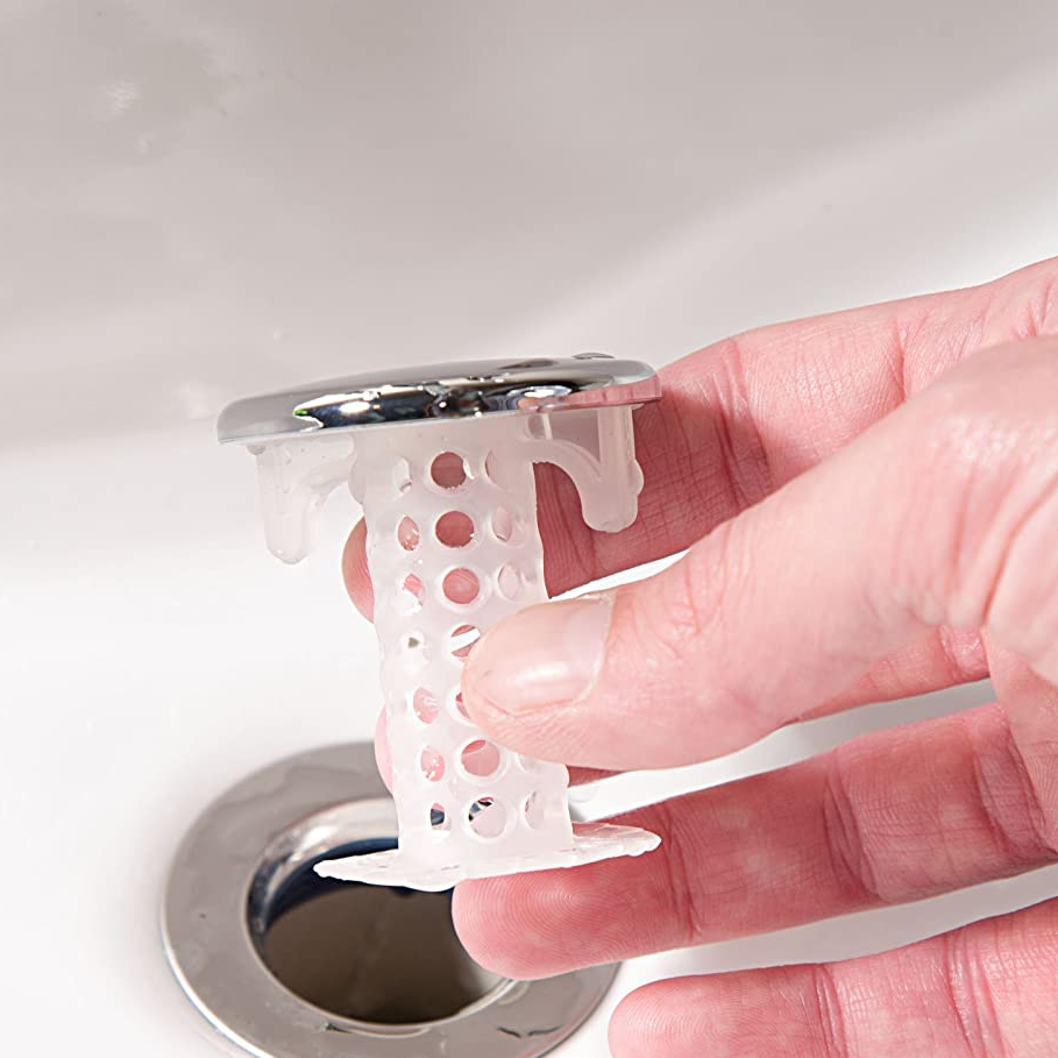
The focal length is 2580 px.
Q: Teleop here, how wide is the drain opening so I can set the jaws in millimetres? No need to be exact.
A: Maybe 34 mm.
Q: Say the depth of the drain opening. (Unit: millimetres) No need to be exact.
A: The depth is 345 mm.
